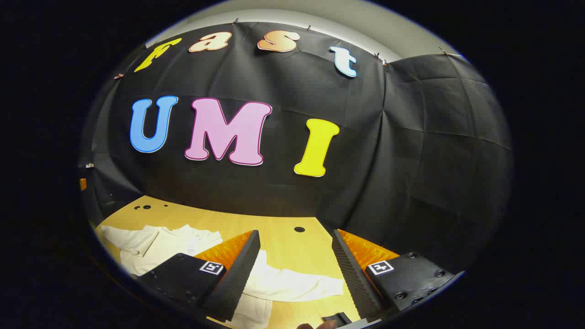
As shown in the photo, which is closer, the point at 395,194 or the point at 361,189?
the point at 395,194

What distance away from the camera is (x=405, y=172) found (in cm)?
61.6

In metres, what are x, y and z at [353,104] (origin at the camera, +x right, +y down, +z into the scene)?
(0.339, -0.409, 0.712)

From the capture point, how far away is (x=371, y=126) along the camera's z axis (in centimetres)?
78.3

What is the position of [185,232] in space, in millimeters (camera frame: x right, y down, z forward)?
(-431, 291, 413)

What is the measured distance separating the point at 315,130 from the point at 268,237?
0.596m

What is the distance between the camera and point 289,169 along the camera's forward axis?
707 mm

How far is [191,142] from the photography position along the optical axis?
0.525 m

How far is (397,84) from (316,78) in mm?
655

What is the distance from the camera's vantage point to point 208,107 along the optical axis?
19.70 inches

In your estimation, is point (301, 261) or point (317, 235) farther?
point (317, 235)

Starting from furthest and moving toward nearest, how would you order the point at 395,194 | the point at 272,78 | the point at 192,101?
the point at 395,194, the point at 272,78, the point at 192,101

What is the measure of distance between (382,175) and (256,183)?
2.285 feet

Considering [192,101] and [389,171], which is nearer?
[192,101]

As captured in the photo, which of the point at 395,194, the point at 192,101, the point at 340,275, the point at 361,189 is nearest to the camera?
the point at 340,275

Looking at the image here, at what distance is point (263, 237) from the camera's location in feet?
1.808

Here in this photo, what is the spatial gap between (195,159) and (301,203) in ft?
1.972

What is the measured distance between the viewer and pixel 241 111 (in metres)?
0.558

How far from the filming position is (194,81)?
42.7cm

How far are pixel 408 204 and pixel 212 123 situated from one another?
3.359ft

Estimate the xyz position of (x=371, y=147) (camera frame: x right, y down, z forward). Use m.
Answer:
(0.480, -0.147, 0.804)

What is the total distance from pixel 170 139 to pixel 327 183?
33.48 inches

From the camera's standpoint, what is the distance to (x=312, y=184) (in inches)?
30.15
